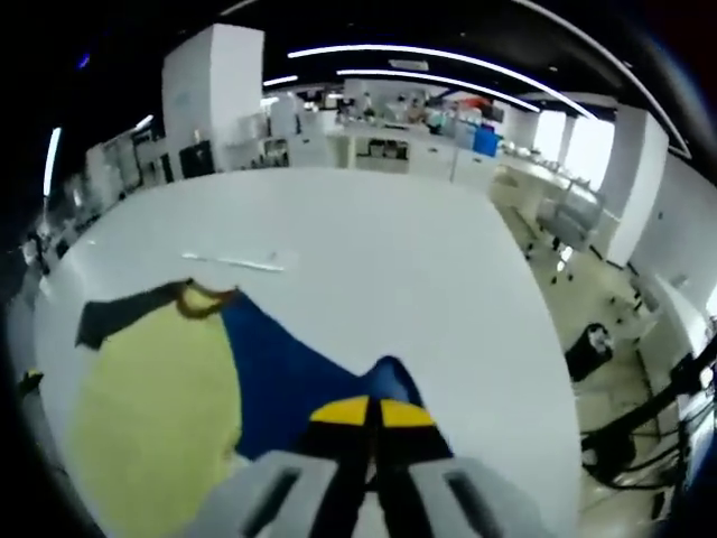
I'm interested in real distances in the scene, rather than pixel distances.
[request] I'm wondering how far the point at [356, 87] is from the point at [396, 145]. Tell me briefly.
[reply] 6.8 feet
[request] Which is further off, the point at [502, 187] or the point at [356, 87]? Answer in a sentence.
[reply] The point at [356, 87] is the farther one.
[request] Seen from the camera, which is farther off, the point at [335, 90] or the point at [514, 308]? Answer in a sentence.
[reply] The point at [335, 90] sits farther back.
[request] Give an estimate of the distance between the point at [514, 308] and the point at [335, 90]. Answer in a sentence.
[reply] That's roughly 19.7 feet.
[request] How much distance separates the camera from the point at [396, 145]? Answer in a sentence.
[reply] It's 13.0 feet away.
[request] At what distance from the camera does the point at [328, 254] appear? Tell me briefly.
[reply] Close to 1.3 feet.
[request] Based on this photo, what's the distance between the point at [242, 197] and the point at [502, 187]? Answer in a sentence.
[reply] I get 12.7 feet.
